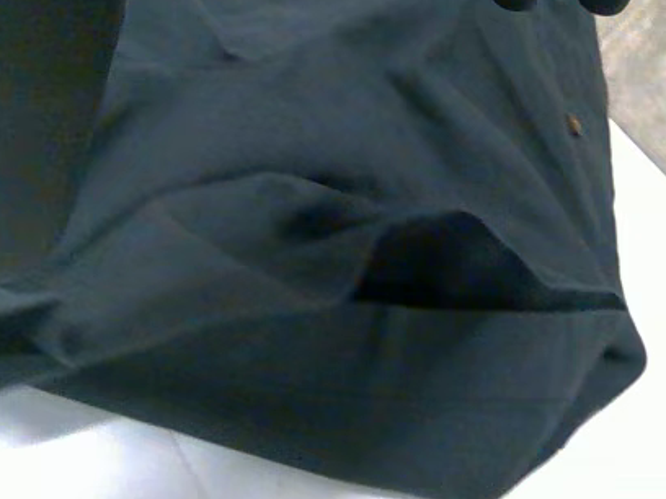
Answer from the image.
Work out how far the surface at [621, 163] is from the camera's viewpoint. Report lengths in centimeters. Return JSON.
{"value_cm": 56.8}
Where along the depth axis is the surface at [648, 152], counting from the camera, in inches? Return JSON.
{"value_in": 23.3}
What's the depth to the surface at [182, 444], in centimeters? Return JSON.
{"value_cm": 33.3}
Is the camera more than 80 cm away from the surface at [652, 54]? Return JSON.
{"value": false}
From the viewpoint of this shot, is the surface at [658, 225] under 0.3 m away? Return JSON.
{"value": false}
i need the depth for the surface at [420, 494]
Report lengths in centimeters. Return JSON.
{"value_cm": 34.3}
